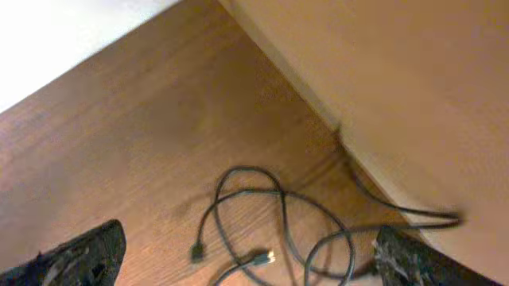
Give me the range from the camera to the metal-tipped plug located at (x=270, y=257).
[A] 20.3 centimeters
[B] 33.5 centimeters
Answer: [B]
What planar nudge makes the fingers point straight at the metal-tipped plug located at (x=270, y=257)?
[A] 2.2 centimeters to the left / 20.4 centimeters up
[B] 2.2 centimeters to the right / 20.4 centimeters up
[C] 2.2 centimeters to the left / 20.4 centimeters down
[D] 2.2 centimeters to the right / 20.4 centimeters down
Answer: [D]
